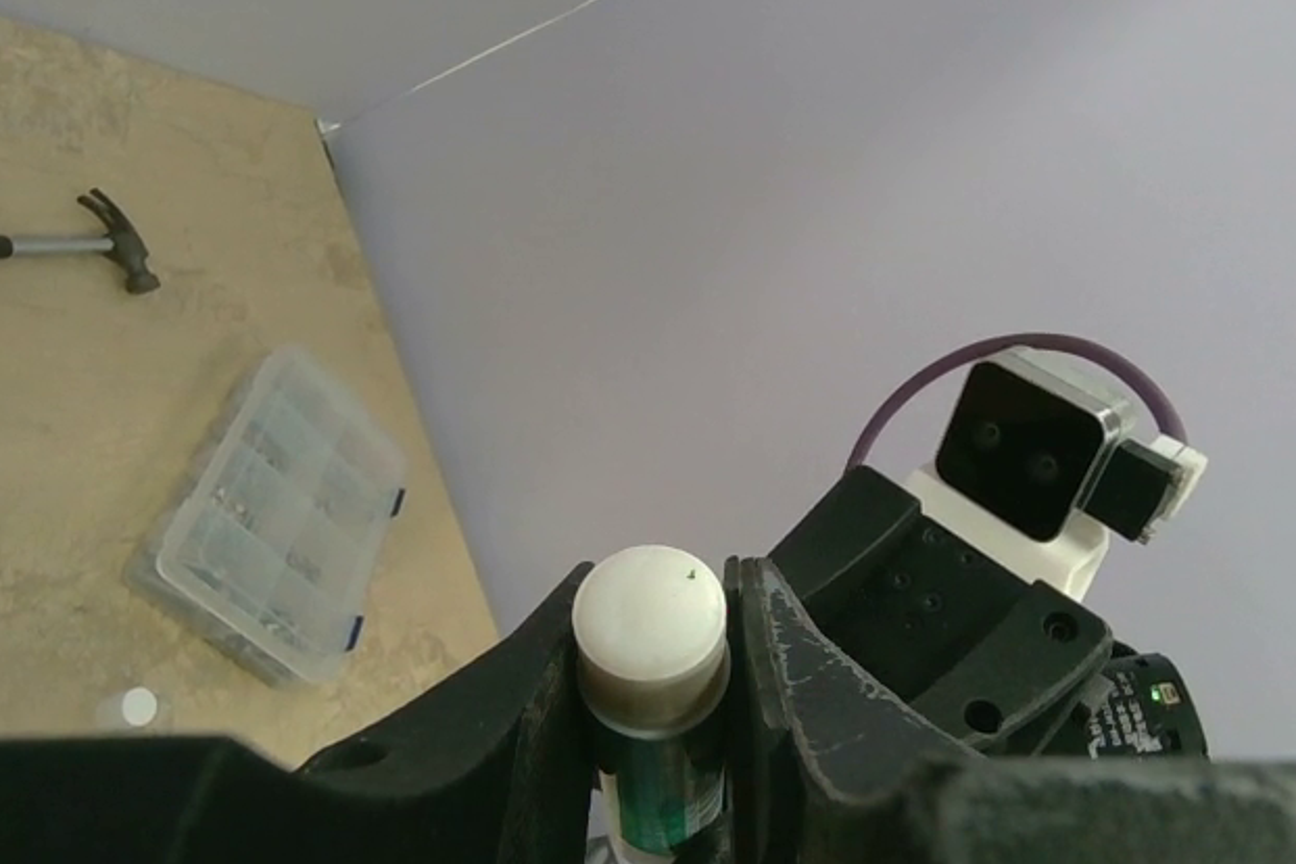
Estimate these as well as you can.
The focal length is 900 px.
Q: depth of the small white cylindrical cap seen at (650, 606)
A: 0.105 m
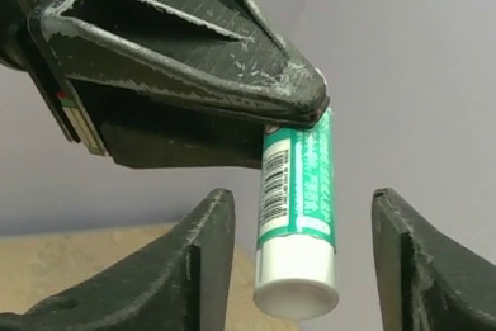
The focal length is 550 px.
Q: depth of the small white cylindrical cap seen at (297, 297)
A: 0.124 m
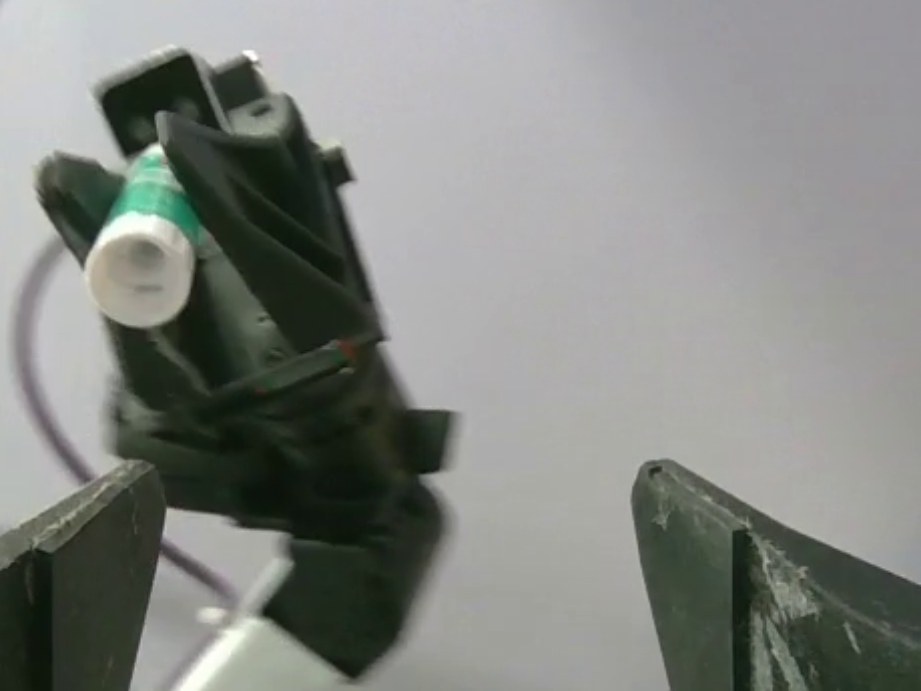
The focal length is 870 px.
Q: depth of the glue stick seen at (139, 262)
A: 0.169 m
